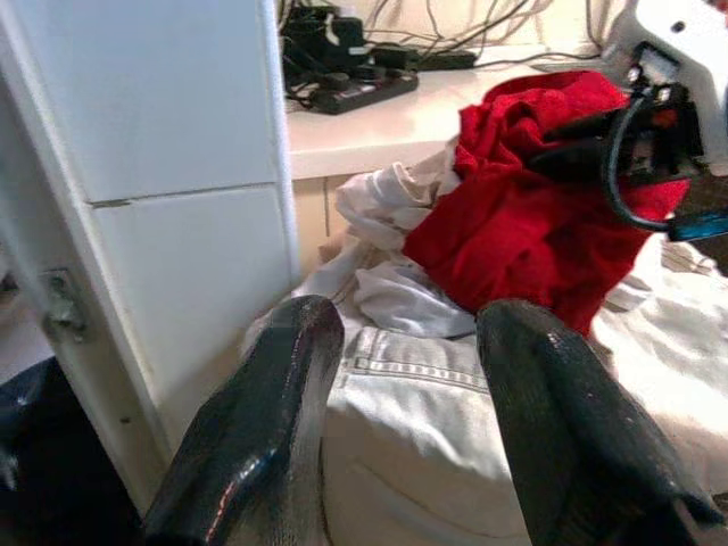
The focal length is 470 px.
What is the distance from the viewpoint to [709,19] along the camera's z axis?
0.223 m

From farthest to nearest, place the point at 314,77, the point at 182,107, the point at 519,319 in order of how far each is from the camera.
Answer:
the point at 314,77, the point at 182,107, the point at 519,319

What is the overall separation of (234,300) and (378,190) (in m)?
0.143

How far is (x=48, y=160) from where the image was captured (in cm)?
26.2

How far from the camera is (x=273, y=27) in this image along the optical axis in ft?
0.896

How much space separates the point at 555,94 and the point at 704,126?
0.152 metres

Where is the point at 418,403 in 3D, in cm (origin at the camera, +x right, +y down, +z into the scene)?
(3.0, 7.4, 26.3)

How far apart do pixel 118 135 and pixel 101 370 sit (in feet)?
0.729

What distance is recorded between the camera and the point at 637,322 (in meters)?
0.333

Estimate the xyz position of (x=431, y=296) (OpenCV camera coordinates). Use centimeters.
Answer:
(4.2, 1.5, 29.4)

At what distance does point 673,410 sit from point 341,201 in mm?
264

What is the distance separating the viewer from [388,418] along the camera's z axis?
26.3 cm

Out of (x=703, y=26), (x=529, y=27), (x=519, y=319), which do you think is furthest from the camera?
(x=529, y=27)

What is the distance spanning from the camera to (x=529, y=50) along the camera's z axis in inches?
41.08

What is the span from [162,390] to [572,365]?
0.387 m

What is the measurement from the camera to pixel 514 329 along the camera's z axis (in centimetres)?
8.2

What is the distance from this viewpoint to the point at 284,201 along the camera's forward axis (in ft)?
1.108

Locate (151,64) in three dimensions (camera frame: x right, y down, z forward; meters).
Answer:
(-0.121, -0.118, 0.260)

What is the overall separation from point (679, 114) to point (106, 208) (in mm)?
333

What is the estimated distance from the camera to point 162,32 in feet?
0.830

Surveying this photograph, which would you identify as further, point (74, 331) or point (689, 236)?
point (74, 331)

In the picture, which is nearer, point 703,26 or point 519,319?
point 519,319
